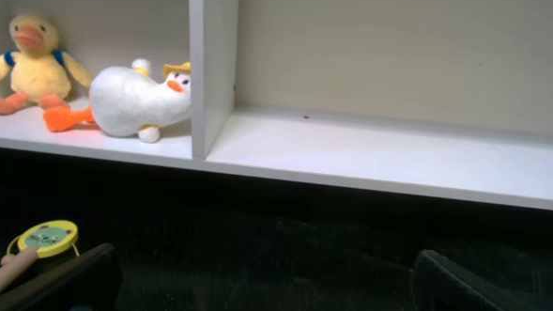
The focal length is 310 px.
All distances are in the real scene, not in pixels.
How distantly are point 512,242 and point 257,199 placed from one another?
0.981 ft

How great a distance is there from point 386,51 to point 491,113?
0.201 metres

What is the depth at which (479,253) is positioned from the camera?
0.338 metres

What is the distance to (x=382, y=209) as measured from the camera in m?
0.391

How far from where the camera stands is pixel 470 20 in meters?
0.425

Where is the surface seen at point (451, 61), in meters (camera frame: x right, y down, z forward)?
(0.254, -0.137, 0.451)

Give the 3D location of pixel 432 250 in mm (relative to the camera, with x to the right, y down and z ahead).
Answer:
(171, 104, 338)

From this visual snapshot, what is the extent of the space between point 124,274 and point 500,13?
55.6 cm

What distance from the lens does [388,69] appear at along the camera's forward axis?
460 mm

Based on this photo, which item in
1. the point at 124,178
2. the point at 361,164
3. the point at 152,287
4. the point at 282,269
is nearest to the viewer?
the point at 152,287

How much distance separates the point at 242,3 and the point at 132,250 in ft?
1.130

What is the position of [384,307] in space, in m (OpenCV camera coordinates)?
(0.096, 0.135, 0.271)

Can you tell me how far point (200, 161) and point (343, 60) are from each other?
27.2cm

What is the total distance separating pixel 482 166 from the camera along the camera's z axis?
0.368m

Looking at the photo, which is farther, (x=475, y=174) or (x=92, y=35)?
(x=92, y=35)

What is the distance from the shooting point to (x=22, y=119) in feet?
1.139

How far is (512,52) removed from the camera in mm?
442

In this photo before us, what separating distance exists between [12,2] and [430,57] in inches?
23.24

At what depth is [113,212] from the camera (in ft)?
1.125

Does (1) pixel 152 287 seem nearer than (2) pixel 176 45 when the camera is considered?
Yes

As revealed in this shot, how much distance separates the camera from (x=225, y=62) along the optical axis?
14.58 inches

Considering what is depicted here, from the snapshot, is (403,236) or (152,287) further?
(403,236)

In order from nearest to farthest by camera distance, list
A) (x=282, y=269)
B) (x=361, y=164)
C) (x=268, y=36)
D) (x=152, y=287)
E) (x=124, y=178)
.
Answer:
(x=152, y=287), (x=282, y=269), (x=361, y=164), (x=124, y=178), (x=268, y=36)
